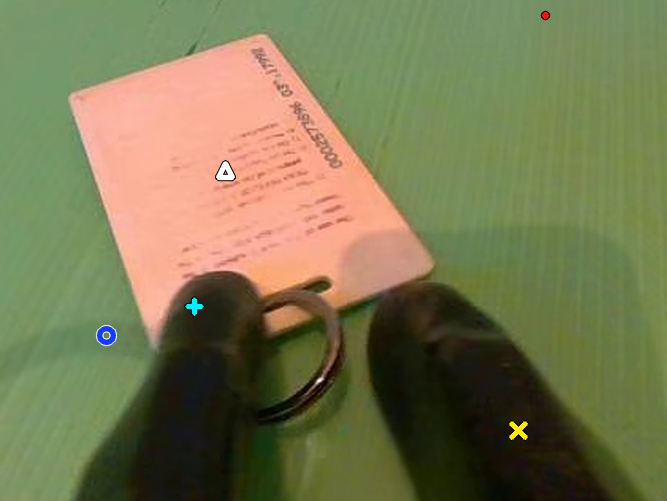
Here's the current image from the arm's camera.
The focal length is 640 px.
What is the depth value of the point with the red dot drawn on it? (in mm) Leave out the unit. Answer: 160
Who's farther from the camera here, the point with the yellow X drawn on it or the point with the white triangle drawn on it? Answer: point with the white triangle drawn on it
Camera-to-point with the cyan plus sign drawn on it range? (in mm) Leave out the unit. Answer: 101
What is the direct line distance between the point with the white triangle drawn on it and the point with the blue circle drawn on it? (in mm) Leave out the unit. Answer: 41
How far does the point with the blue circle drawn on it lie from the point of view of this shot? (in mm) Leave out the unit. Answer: 116
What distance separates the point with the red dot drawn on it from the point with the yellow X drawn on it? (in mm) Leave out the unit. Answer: 121
